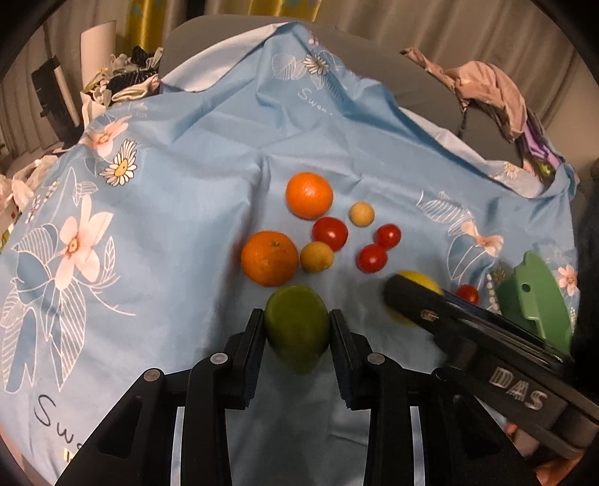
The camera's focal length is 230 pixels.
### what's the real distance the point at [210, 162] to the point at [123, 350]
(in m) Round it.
approx. 0.19 m

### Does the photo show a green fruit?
yep

